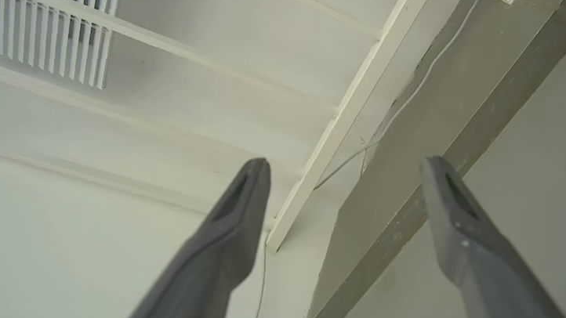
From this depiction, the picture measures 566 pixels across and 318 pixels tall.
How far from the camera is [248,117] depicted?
109.6cm

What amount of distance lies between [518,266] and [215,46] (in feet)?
3.296

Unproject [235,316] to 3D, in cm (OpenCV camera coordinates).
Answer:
(-12.0, 40.8, 104.1)

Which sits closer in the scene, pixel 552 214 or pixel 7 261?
pixel 552 214

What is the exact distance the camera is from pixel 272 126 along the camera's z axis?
1.112 meters

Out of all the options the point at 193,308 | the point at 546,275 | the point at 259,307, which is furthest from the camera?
the point at 259,307

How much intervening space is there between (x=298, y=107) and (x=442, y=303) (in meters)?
0.616

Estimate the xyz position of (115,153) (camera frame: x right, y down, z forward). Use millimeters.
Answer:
(-412, -16, 1011)

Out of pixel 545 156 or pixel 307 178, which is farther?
pixel 307 178

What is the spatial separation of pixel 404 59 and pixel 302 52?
27.0cm

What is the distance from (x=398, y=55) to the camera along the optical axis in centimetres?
96.4

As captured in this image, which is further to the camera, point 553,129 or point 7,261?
point 7,261

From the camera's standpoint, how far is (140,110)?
105.8cm

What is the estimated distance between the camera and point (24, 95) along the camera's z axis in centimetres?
96.8

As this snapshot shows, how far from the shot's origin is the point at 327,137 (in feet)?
2.825

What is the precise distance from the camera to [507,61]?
0.619m

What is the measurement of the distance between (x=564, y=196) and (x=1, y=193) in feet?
3.711

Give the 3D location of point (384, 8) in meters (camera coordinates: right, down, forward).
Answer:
(0.251, -0.376, 0.919)

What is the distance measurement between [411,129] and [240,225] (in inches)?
33.54

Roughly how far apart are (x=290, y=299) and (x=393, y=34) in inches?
30.04

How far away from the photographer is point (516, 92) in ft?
2.065

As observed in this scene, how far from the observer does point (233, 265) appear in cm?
8.5

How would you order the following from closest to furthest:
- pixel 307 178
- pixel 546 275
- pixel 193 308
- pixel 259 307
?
pixel 193 308 → pixel 546 275 → pixel 307 178 → pixel 259 307
